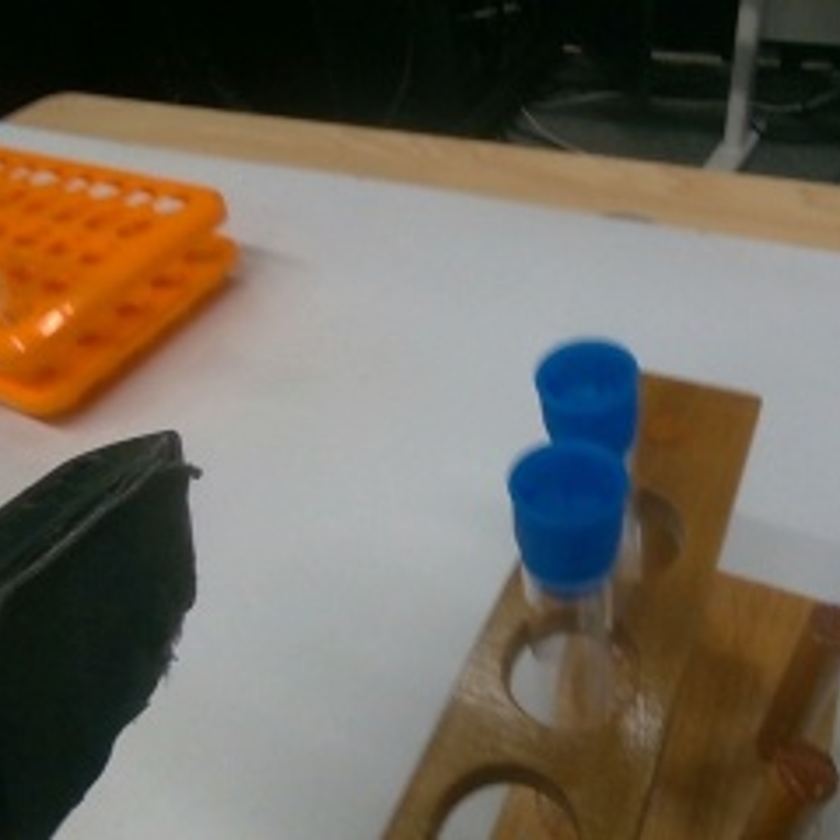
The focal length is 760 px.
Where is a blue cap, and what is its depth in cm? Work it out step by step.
Position in the image: (568, 477)
Opposite edges: (568, 442), (568, 596)
Size in pixels = 596 - 442 = 154 px
Physical size ~ 2.2 cm
Distance from the camera = focal length * physical size / size in pixels = 760 * 2.2 / 154 = 10.9 cm
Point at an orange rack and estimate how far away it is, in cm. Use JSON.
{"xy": [113, 253], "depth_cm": 32.1}
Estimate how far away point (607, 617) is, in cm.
12.0
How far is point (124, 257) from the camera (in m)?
0.315
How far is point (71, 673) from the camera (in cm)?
6.6
